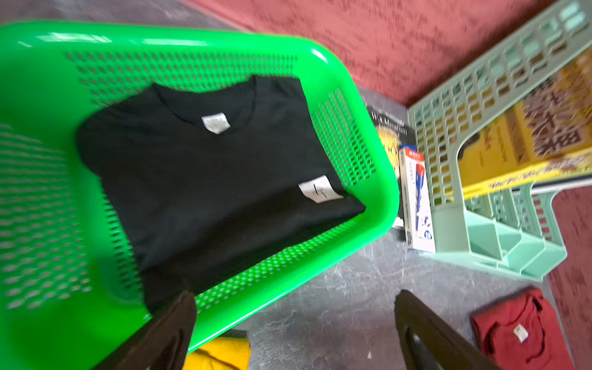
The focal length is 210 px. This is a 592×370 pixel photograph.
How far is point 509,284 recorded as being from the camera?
472 mm

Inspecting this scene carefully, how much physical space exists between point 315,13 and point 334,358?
0.52 metres

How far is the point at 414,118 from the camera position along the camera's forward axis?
0.48m

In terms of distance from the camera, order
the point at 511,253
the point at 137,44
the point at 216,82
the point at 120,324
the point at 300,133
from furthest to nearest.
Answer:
the point at 511,253, the point at 300,133, the point at 216,82, the point at 137,44, the point at 120,324

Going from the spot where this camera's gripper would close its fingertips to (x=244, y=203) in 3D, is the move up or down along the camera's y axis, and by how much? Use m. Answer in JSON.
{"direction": "up", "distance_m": 0.026}

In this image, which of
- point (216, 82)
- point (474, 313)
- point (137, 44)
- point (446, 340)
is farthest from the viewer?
point (474, 313)

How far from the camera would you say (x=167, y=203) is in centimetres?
22.5

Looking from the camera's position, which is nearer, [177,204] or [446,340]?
[446,340]

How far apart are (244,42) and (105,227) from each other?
0.25 metres

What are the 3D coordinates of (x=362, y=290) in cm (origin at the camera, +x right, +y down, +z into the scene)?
(10.6, 15.5, 32.1)

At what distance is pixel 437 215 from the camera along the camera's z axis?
14.73 inches

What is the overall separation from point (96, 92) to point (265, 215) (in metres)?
0.21

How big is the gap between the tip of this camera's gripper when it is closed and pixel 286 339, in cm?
21.1

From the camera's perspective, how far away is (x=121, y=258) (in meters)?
0.22

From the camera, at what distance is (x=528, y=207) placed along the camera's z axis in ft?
1.44

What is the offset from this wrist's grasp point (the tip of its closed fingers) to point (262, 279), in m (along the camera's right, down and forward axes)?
(-0.029, 0.032, 0.094)

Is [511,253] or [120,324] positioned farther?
[511,253]

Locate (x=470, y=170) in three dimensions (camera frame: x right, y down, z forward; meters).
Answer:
(0.300, -0.021, 0.353)

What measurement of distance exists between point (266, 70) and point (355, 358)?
39.6 centimetres

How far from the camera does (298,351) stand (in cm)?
26.1

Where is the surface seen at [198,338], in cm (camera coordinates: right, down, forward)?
(-6.9, 10.5, 15.0)

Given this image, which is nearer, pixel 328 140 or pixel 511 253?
pixel 328 140

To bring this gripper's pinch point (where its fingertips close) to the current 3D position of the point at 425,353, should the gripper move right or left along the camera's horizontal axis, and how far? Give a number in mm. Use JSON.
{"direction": "right", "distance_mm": 50}

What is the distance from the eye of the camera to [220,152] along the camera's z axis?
27.2 cm

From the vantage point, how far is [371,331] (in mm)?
306

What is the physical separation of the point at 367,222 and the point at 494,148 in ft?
0.83

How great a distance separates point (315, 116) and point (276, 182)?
13.6 centimetres
